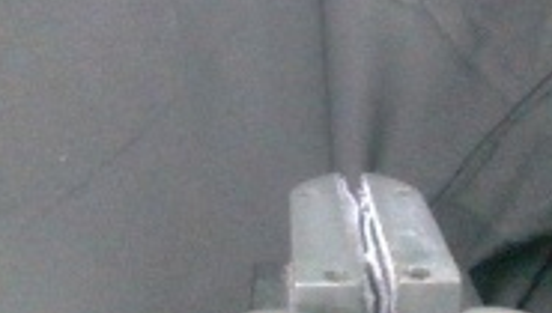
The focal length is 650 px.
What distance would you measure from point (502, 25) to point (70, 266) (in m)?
0.129

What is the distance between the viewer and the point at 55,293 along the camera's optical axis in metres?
0.176

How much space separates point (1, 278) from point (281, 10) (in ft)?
0.350

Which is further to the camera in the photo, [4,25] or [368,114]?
[4,25]

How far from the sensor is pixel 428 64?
6.37 inches

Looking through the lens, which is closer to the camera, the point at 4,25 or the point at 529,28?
the point at 529,28

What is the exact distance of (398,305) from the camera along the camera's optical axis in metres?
0.076

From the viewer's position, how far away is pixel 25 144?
0.186 m

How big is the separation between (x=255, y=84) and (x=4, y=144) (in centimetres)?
7.4

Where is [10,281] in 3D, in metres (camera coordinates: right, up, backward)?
(-0.072, -0.034, -0.177)

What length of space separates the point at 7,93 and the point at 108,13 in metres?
0.038

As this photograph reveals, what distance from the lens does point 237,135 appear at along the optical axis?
178 millimetres

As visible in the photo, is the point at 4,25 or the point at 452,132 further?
the point at 4,25

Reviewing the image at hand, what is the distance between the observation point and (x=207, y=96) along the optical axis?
0.597 ft

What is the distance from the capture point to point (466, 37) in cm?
16.1

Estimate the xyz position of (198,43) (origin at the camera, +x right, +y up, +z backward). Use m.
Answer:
(-0.022, 0.032, -0.185)

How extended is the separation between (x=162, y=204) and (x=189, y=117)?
2.5cm

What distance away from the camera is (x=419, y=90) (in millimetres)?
160

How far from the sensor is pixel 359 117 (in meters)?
0.160

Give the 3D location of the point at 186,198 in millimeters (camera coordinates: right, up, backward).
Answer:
(-24, -12, -177)

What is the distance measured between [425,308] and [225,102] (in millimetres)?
114
